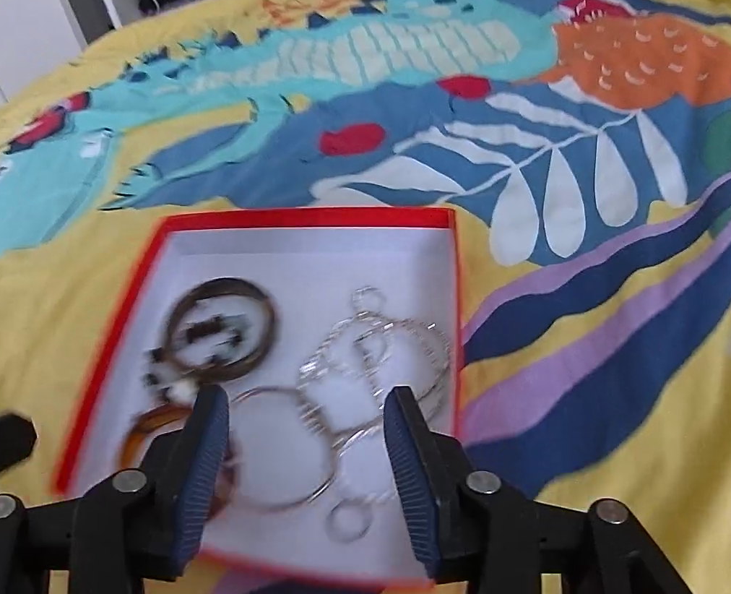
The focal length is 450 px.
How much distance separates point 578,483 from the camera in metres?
0.184

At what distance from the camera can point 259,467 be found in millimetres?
217

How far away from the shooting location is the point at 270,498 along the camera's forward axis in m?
0.207

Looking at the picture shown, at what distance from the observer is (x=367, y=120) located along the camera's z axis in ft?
1.310

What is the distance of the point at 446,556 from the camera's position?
67mm

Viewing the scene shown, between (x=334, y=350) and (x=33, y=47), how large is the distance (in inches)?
82.12

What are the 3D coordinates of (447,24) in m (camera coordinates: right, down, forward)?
(0.131, -0.391, 0.554)

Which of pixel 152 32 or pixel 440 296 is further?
pixel 152 32

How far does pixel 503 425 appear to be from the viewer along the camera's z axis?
21.0 centimetres

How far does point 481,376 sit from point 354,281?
101 mm

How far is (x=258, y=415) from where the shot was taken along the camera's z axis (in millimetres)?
235

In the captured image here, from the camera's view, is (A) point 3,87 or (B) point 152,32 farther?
(A) point 3,87

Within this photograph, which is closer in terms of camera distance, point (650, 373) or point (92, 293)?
point (650, 373)

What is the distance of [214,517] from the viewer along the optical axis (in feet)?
0.660

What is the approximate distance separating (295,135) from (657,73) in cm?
37.1

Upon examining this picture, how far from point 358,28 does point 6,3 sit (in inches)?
71.86

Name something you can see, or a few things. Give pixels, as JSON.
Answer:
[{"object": "thin silver hoop", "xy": [329, 470]}, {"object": "dark brown bangle", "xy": [223, 288]}]

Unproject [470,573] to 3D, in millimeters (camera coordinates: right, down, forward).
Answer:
(20, 49, 68)
